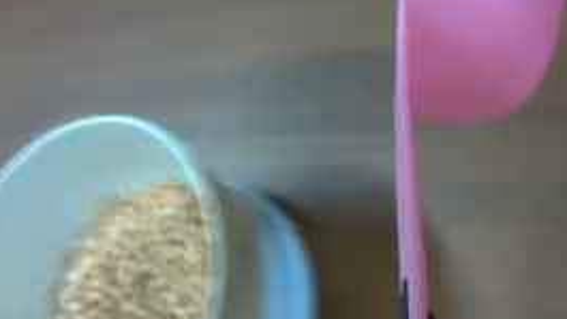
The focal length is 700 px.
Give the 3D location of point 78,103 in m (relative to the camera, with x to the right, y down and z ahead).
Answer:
(-0.143, -0.040, 0.541)

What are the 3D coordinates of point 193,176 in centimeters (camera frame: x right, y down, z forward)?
(-3.7, 0.7, 31.9)

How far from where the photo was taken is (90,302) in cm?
38.6

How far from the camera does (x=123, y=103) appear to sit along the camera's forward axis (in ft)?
1.694

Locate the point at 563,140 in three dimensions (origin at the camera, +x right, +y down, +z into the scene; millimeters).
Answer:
(142, -10, 334)

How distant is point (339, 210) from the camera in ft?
1.295

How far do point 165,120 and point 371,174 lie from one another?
6.38 inches

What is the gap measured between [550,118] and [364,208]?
0.372 ft

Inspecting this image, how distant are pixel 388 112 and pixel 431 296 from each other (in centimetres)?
10.9

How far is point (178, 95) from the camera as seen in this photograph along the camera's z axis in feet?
1.607

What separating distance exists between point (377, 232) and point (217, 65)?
17.2cm

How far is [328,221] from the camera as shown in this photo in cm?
39.7

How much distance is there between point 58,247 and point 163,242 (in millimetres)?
73

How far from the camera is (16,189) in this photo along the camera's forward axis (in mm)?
396

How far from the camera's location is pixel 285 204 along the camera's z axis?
416mm

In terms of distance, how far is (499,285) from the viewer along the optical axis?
13.06 inches

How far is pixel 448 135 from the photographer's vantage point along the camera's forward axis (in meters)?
0.371
